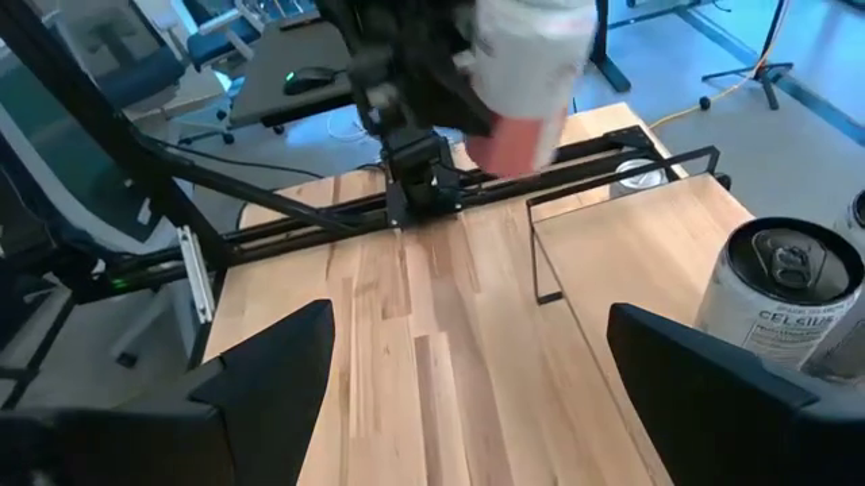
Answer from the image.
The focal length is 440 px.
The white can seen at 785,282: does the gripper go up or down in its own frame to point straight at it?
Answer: Down
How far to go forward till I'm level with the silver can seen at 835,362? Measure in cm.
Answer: 12.7 cm
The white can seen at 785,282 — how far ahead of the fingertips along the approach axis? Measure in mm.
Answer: 86 mm
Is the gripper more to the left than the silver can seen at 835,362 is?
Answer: Yes
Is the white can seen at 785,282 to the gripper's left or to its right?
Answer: Right
